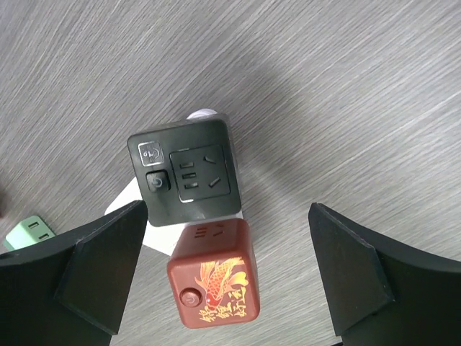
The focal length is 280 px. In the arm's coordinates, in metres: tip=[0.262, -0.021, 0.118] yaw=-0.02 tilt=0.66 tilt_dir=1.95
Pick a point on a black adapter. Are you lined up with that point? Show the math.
Black adapter: pixel (183, 160)
Spot straight below the gripper: (236, 194)
Error right in the image ≈ -0.029 m
Error up in the image ≈ 0.020 m
Image right, in the arm's axes = (cos(yaw), sin(yaw)) = (cos(-0.02), sin(-0.02)) = (1.000, -0.020)
Image up, in the arm's axes = (-sin(yaw), cos(yaw)) = (0.020, 1.000)
Move = error right · image right + error up · image up = -0.029 · (1.000, -0.020) + 0.020 · (0.020, 1.000) = (-0.029, 0.021) m
Goal = tip + move = (0.262, -0.021) + (-0.029, 0.021) = (0.233, 0.000) m
Length of the move = √((-0.029)² + 0.021²) = 0.036 m
Lined up (within 0.02 m)? 0.036 ≥ 0.02, so no
